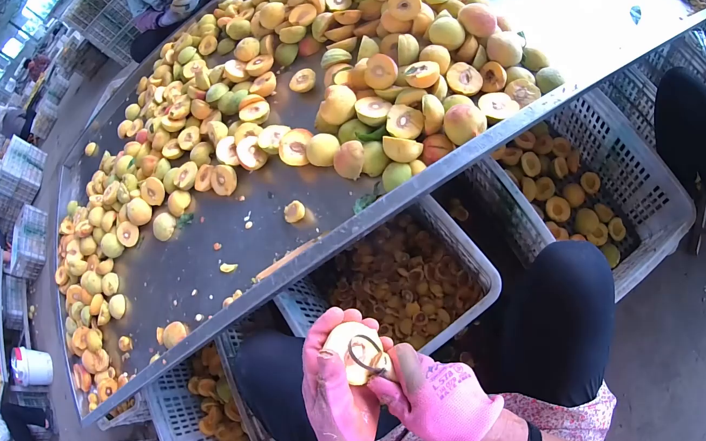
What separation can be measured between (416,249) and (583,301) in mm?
506

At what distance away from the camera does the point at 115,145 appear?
3.074 feet

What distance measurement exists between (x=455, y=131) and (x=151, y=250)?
0.664m

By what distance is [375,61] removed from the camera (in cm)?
50.7

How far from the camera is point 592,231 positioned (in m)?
0.672

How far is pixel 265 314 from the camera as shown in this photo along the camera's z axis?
921mm

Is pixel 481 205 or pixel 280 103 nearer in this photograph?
pixel 280 103

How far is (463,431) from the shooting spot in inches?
9.66

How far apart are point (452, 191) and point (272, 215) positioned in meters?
0.515

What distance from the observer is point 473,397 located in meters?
0.268

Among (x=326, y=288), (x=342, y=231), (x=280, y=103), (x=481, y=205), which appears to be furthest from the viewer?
(x=326, y=288)

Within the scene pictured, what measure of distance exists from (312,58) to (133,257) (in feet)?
2.020

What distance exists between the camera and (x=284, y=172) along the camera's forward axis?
1.976 ft

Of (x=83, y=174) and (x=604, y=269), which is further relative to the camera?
(x=83, y=174)

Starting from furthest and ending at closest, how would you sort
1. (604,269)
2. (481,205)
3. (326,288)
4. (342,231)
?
(326,288) > (481,205) > (342,231) > (604,269)

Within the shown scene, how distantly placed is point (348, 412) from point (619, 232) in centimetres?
80.0

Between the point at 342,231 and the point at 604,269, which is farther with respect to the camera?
the point at 342,231

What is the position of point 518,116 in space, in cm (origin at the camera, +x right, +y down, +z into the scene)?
(23.0, -15.3, 41.5)

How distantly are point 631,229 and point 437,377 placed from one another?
77.0 centimetres

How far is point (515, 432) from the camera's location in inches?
9.54

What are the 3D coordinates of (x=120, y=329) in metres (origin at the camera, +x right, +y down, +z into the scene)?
(-0.569, 0.244, 0.632)

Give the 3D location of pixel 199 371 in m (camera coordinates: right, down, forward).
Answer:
(-0.480, 0.449, 0.870)

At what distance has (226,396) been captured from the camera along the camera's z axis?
2.528 feet
